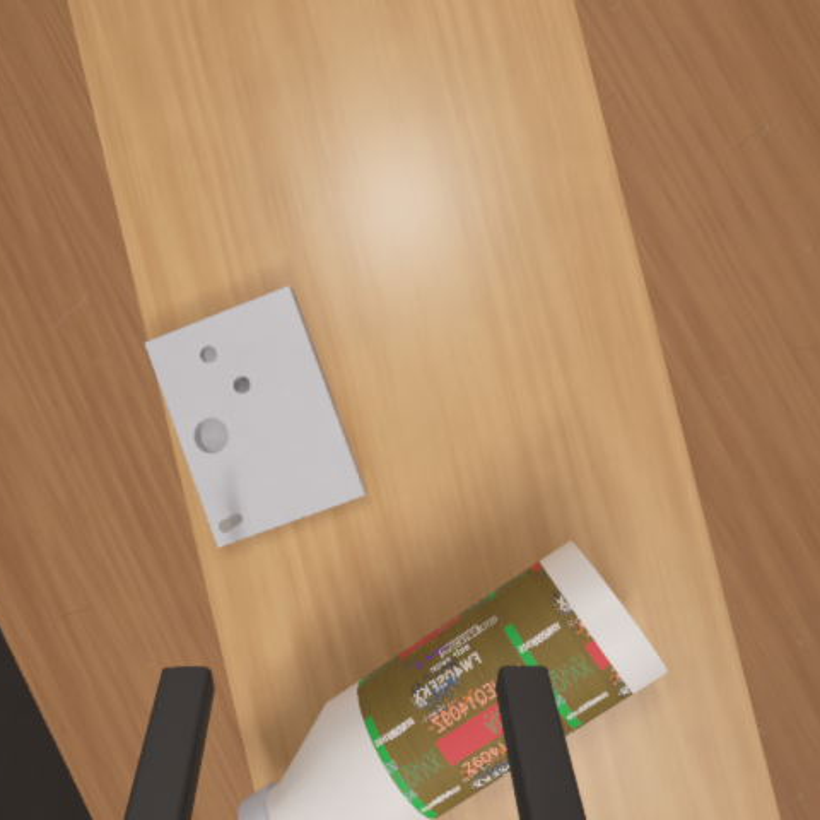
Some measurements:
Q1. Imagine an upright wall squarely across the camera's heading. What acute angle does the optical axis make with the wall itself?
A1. 2 deg

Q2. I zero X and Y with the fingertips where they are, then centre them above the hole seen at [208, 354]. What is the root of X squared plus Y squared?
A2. 11 centimeters

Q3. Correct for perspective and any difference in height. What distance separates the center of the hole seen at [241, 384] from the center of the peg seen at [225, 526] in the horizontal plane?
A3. 6 centimeters

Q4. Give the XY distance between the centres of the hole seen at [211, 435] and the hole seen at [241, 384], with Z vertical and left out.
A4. 3 centimeters

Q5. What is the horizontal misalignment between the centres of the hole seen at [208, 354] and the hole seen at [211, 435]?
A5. 4 centimeters

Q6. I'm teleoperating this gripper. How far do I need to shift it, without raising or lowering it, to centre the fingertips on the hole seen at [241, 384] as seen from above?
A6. 9 centimeters

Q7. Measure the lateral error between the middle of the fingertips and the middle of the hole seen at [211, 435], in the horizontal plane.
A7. 9 centimeters

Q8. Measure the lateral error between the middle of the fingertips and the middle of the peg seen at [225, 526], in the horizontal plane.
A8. 7 centimeters

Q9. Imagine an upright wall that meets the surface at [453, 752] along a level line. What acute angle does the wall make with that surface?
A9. 86 deg

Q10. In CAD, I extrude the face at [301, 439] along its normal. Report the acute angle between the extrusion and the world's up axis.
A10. 0 deg

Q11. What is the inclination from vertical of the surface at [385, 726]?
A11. 54 deg

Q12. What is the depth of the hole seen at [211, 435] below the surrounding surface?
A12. 1 centimeter

